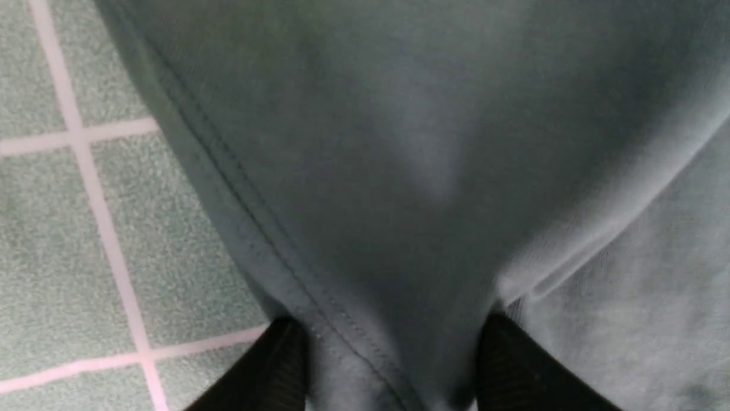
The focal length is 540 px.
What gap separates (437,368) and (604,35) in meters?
0.08

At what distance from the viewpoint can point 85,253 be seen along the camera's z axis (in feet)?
0.38

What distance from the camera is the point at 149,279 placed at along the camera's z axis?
118 mm

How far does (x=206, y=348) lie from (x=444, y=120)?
73 millimetres

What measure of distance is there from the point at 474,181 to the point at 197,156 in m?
0.06

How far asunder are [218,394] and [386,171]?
5.3 centimetres

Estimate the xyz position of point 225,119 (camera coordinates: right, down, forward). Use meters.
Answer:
(-0.027, -0.017, 0.106)

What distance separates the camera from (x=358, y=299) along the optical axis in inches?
4.50

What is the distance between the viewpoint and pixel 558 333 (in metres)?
0.13

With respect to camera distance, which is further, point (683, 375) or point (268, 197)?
point (683, 375)

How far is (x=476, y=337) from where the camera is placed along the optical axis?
116 mm

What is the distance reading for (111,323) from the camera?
0.12 m

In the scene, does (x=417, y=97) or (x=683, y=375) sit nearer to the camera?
(x=417, y=97)

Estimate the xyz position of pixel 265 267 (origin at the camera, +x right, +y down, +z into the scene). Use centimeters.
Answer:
(-2.1, 1.3, 11.2)

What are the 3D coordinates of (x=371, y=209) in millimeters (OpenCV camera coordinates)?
(1, 1, 113)

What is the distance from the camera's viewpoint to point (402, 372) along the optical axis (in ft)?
0.39

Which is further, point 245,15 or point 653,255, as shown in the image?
point 653,255

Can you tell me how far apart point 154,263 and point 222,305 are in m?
0.02

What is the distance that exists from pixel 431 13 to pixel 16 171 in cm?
8.7

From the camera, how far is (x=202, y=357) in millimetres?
124

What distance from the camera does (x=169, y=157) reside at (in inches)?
4.34
